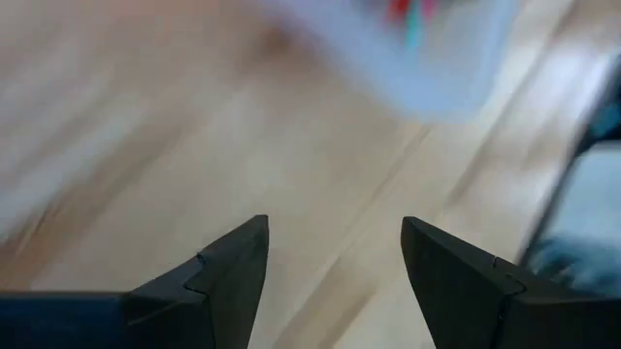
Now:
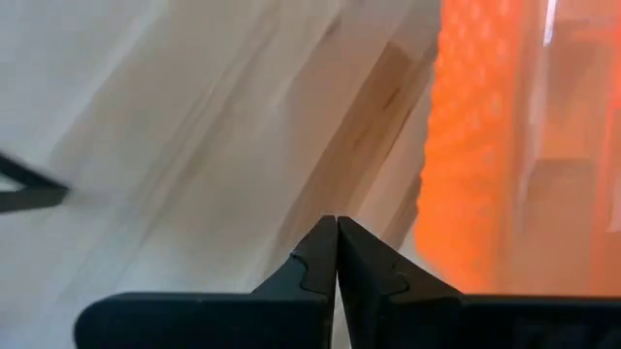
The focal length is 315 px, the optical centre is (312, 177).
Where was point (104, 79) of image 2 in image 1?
out of view
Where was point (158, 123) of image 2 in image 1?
out of view
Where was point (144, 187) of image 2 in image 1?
out of view
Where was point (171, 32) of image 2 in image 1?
out of view
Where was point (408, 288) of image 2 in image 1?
on the gripper
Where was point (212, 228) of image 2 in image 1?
out of view
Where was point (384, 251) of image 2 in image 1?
on the gripper
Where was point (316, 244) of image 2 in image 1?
on the gripper
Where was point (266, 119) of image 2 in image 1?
out of view
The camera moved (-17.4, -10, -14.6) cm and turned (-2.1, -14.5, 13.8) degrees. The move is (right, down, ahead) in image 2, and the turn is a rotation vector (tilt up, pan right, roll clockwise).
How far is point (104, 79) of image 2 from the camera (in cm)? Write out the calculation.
Same point in image 1: out of view, so can't triangulate
Estimated depth ≈ 18.5 cm
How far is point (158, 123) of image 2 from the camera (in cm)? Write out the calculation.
Same point in image 1: out of view, so can't triangulate
Estimated depth ≈ 19.3 cm
